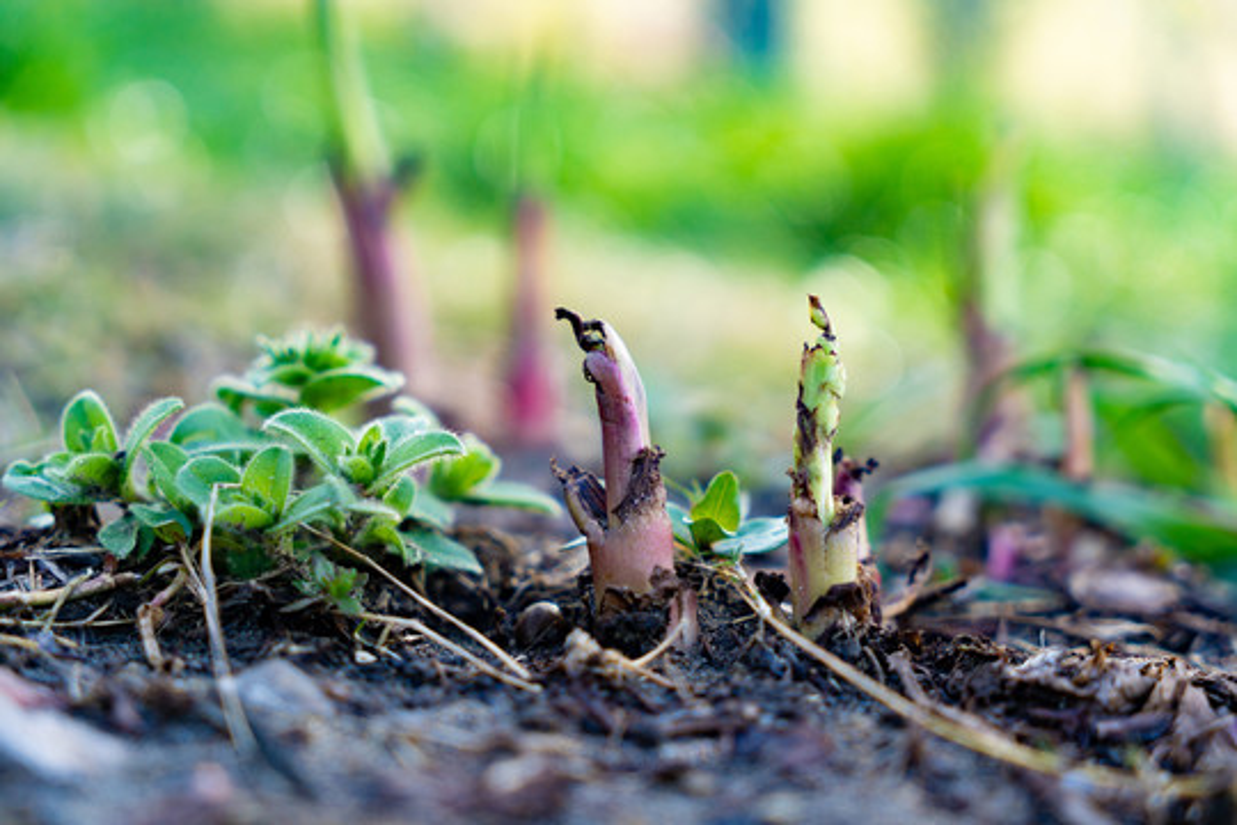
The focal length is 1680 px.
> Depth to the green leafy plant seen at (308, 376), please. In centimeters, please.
36.1 cm.
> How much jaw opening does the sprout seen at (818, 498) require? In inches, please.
0.5 in.
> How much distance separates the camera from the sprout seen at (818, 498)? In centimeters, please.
31.6 cm.
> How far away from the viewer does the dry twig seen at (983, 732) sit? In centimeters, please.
29.1 cm.
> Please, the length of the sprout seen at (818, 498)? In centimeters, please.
6.3 cm.
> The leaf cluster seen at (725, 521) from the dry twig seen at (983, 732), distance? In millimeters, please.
69 mm.
